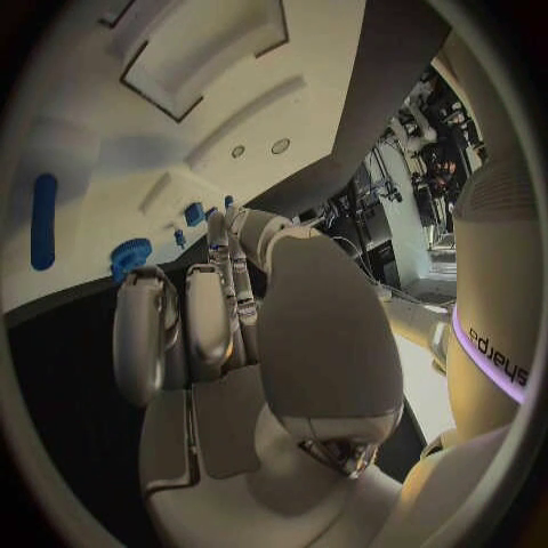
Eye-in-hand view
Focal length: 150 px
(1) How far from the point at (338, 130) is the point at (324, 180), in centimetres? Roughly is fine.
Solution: 21 cm
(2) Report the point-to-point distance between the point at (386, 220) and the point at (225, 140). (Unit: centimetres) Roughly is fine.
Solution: 162 cm
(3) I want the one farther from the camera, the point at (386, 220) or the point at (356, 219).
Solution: the point at (386, 220)
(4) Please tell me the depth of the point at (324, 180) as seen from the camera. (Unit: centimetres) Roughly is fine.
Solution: 37 cm
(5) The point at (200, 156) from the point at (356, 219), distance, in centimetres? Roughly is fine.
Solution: 67 cm
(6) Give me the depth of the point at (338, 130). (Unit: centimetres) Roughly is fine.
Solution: 17 cm
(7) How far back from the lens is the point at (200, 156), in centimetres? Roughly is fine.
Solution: 11 cm
